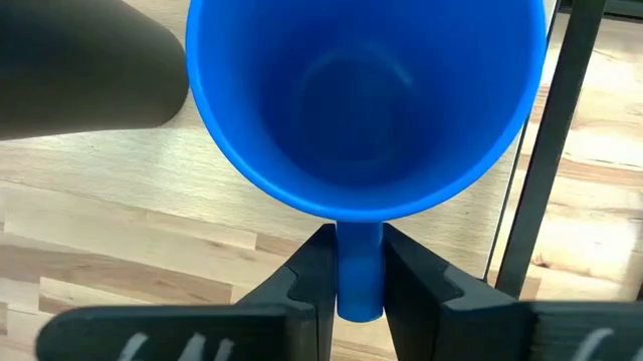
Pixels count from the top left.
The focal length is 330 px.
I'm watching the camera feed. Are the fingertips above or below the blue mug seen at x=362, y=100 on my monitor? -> below
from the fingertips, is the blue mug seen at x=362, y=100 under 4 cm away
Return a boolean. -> false
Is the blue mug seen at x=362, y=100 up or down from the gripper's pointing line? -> up
